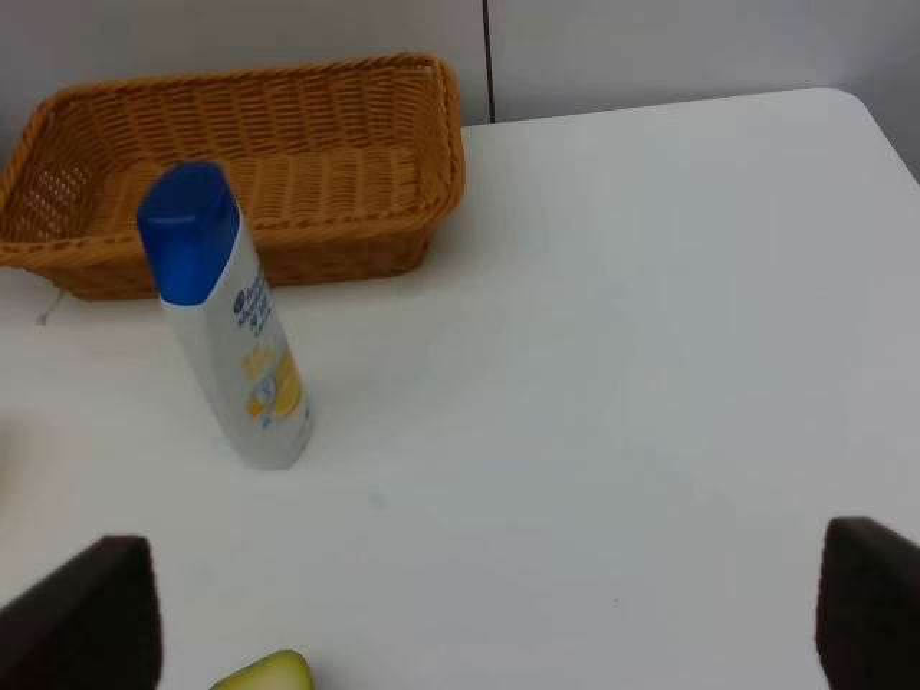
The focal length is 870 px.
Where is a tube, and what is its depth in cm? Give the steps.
Pixel: (232, 324)
Opposite edges: (177, 336), (270, 303)
Size in the image = sqrt((270 - 177)^2 + (336 - 303)^2) = 99 px
Real size: about 4.6 cm
Depth = focal length * real size / size in the image = 870 * 4.6 / 99 = 40.4 cm
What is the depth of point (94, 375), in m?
0.541
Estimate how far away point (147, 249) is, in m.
0.370
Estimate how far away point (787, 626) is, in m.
0.394
